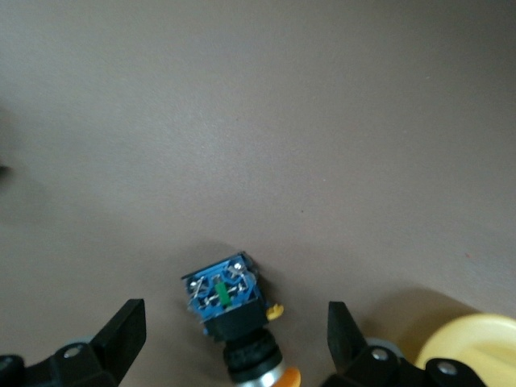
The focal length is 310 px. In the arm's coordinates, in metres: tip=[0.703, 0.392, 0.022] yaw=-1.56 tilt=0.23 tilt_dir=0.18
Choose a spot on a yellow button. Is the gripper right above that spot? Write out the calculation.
Yellow button: at (230, 310)
Spot straight below the gripper: (239, 308)
Offset right in the image ~ -0.004 m
Offset up in the image ~ 0.002 m
Image right, in the arm's axes = (cos(yaw), sin(yaw)) = (cos(-1.56), sin(-1.56)) = (0.011, -1.000)
Image up, in the arm's axes = (-sin(yaw), cos(yaw)) = (1.000, 0.011)
Move = offset right * image right + offset up * image up = -0.004 * (0.011, -1.000) + 0.002 * (1.000, 0.011) = (0.002, 0.004) m
Goal = tip + move = (0.703, 0.392) + (0.002, 0.004) = (0.705, 0.396) m
Distance to move = sqrt(0.002**2 + 0.004**2) = 0.004 m
Lined up (within 0.02 m)? 0.004 < 0.02, so yes
